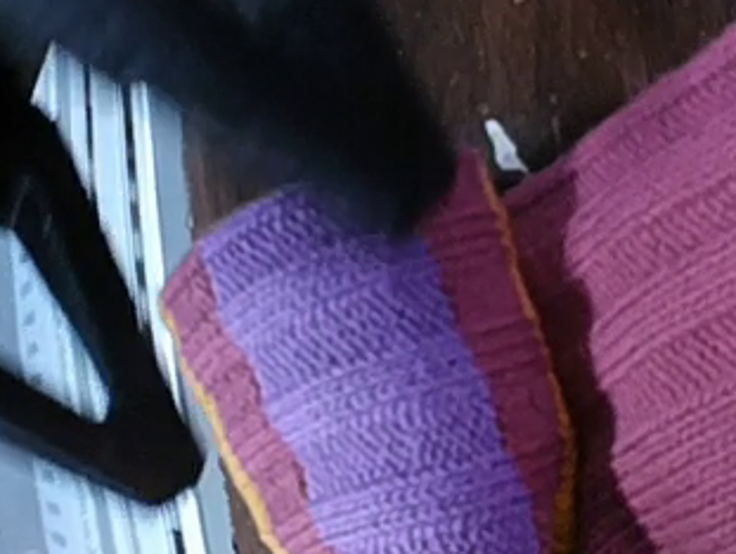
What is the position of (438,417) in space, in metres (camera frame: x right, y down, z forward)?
(0.007, 0.013, 0.076)

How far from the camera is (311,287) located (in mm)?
79

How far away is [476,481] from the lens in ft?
0.25

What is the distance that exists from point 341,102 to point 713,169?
0.04m

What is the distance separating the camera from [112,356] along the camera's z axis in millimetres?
121

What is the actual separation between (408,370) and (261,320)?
16 mm

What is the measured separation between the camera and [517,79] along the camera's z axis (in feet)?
0.34

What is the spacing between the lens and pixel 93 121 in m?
0.22

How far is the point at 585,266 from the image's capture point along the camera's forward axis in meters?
0.08

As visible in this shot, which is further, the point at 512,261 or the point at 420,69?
the point at 420,69

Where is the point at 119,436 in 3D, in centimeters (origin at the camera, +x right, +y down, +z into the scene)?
(-3.6, 2.4, 11.3)

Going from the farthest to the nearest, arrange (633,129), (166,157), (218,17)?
(166,157) > (633,129) > (218,17)

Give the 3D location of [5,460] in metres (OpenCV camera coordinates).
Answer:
(-0.151, 0.079, 0.309)

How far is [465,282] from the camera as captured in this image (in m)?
0.08

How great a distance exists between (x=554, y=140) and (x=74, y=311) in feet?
0.26

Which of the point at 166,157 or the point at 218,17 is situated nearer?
the point at 218,17

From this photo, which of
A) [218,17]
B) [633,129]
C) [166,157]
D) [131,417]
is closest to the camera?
[218,17]

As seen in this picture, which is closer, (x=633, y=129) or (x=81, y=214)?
(x=633, y=129)

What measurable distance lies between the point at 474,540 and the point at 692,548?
0.075 ft

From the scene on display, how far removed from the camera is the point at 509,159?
0.10 m

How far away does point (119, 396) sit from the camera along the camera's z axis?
11.7 cm

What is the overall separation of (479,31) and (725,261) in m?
0.05
